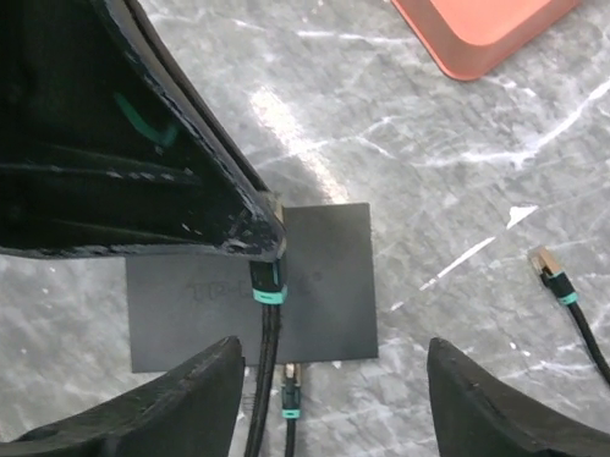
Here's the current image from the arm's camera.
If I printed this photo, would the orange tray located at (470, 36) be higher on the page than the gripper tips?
yes

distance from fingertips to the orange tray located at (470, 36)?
approximately 9.5 in

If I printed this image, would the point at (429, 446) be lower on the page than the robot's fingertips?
yes

